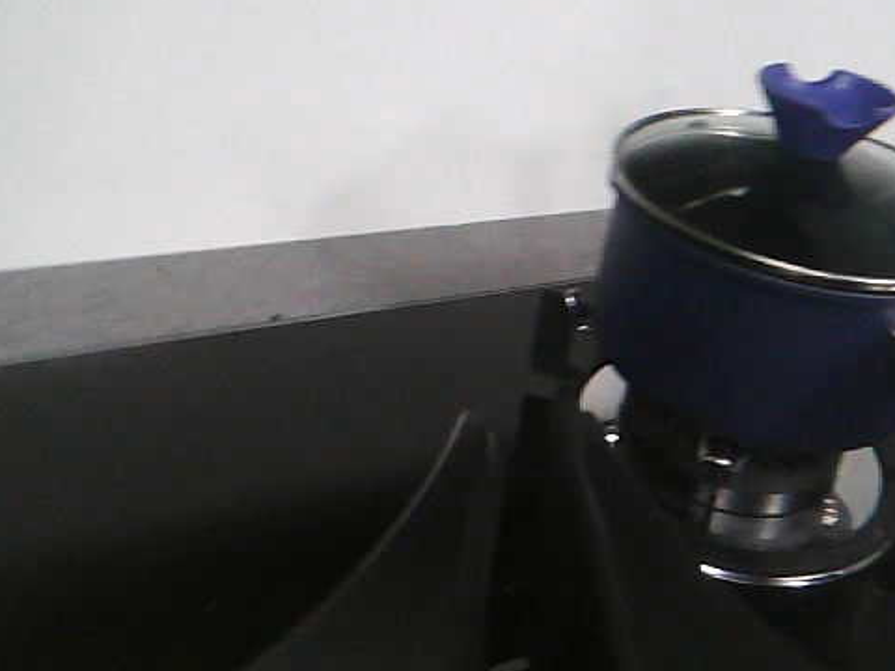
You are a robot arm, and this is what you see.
1. Suppose someone nudged the burner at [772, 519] farther from the gripper. In the camera's view, would it shift left or right?
1: right
2: left
1: right
2. Panning which way, right or left, would carry the burner out of view before it ever reaches the centre?
1: left
2: right
1: left
